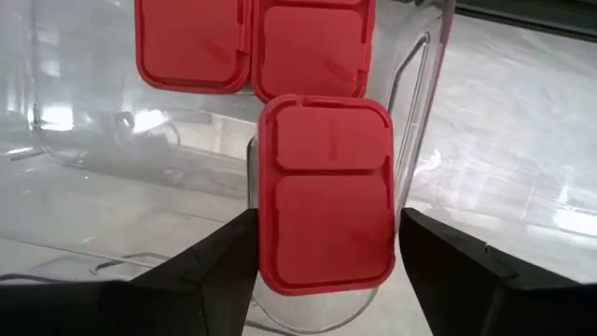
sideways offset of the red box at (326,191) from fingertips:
Left 0.2 centimetres.
